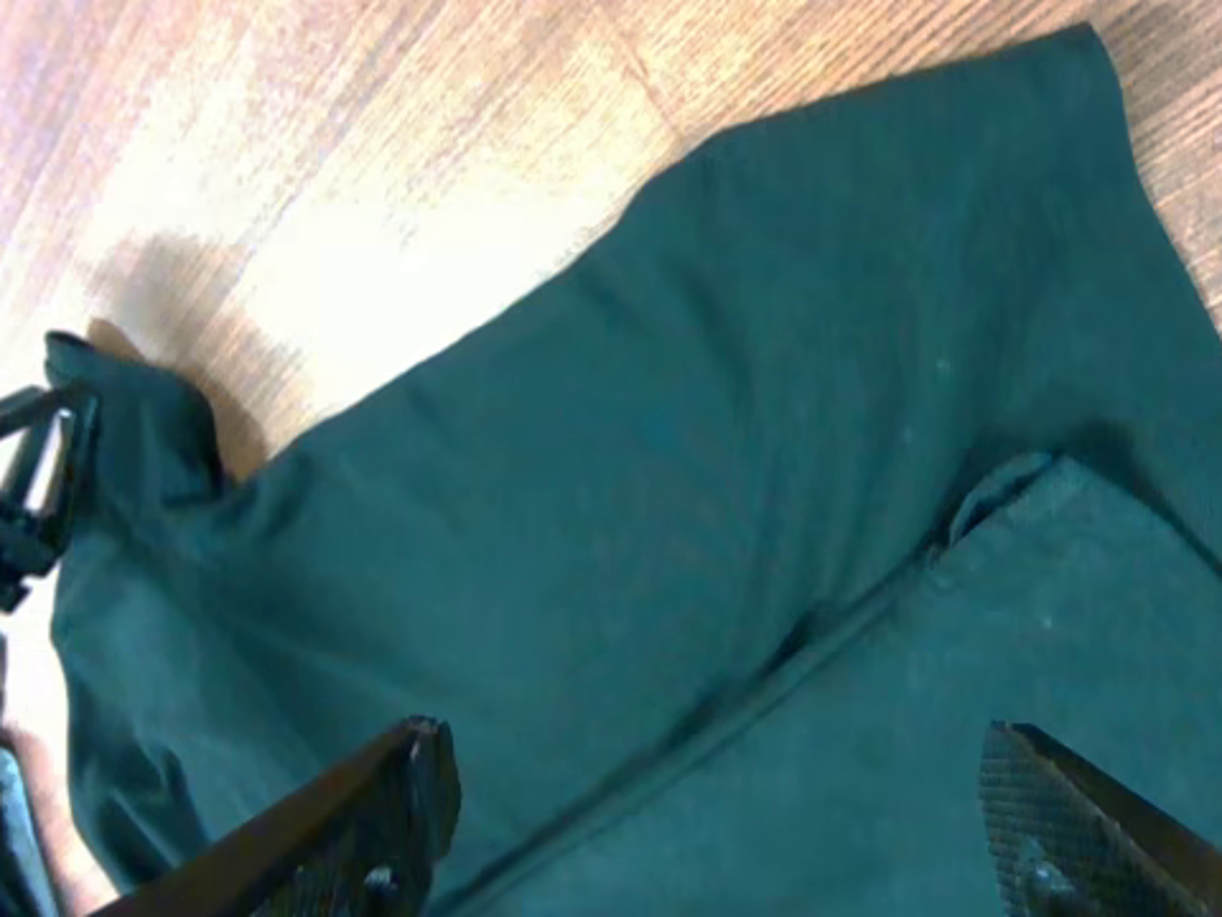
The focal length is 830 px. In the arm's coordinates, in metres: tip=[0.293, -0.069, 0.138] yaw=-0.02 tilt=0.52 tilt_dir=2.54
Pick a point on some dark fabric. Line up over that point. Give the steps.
Dark fabric: at (591, 551)
Where the gripper would land: (948, 512)
Error right in the image ≈ -0.121 m
Error up in the image ≈ -0.027 m
Image right, in the arm's axes = (cos(yaw), sin(yaw)) = (cos(-0.02), sin(-0.02)) = (1.000, -0.020)
Image up, in the arm's axes = (-sin(yaw), cos(yaw)) = (0.020, 1.000)
Move = error right × image right + error up × image up = -0.121 × (1.000, -0.020) + (-0.027) × (0.020, 1.000) = (-0.122, -0.025) m
New position = tip + move = (0.293, -0.069) + (-0.122, -0.025) = (0.171, -0.094) m
Distance to move = √((-0.122)² + (-0.025)²) = 0.125 m
Already lined up (within 0.02 m)? 0.125 ≥ 0.02, so no
